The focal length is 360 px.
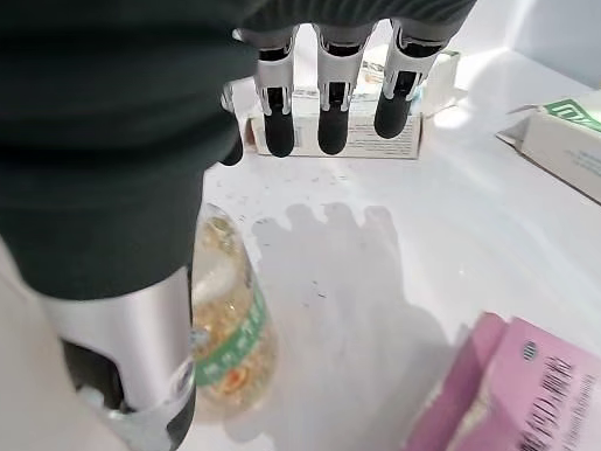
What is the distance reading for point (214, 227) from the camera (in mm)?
120

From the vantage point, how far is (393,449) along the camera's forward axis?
0.127 metres

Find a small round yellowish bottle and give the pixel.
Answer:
(222, 318)

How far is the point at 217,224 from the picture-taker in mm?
121

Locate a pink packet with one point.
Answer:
(529, 411)

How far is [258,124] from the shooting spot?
0.270 meters
